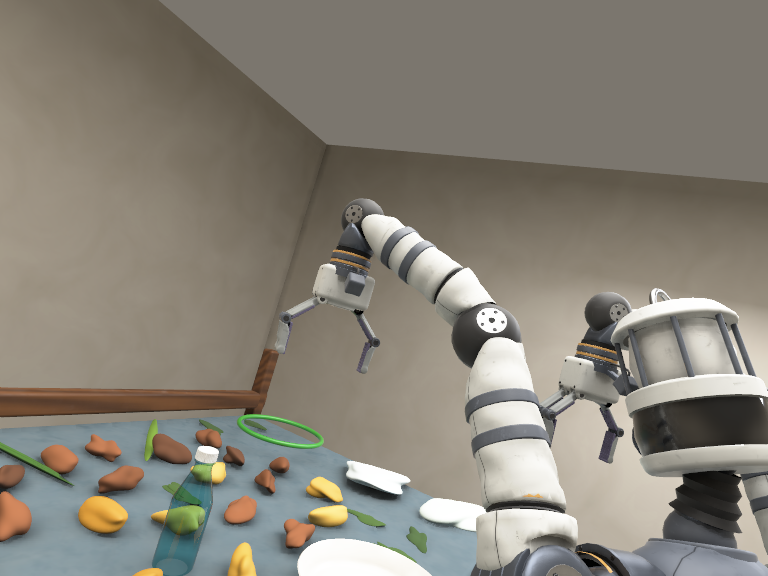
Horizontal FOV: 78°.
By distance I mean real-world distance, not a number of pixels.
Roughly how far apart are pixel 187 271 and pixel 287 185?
1107 millimetres

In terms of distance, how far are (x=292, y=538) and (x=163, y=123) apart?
2647mm

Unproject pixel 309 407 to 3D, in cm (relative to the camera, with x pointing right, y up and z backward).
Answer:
(-57.9, -92.8, -371.1)

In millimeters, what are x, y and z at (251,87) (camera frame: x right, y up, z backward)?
(-921, 1393, -3320)

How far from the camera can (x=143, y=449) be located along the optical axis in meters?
1.192

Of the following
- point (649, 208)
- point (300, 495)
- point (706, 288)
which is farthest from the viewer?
point (649, 208)

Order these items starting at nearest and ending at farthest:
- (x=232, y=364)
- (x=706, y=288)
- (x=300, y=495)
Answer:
1. (x=300, y=495)
2. (x=706, y=288)
3. (x=232, y=364)

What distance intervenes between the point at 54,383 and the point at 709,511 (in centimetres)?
299.5

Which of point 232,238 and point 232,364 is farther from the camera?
point 232,364

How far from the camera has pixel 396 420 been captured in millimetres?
3380

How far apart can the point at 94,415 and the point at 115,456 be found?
6.989ft

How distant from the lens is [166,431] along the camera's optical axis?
136.7cm

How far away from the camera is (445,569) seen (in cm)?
102.1

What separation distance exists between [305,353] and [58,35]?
8.192 feet

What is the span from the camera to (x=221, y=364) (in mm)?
3633

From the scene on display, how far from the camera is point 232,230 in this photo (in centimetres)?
344.6

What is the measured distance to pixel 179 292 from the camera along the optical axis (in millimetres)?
3167

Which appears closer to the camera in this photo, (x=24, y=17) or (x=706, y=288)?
(x=24, y=17)

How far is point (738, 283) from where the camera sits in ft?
8.744

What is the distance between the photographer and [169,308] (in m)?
3.126

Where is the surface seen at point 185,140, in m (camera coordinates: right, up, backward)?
(-1.232, 0.916, -2.966)

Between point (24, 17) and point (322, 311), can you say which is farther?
point (322, 311)

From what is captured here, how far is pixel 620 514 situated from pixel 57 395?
280.7cm
